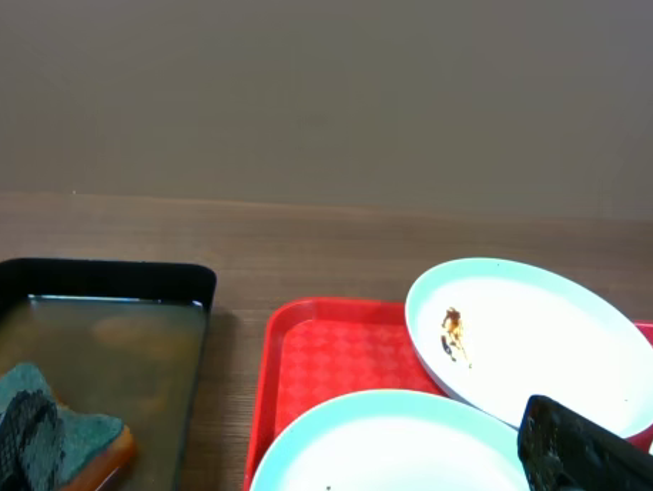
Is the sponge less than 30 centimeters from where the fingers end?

yes

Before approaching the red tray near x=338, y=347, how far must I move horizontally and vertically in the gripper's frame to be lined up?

right: 3.8 centimeters and down: 15.2 centimeters

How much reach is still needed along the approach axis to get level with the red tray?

~22.7 centimeters

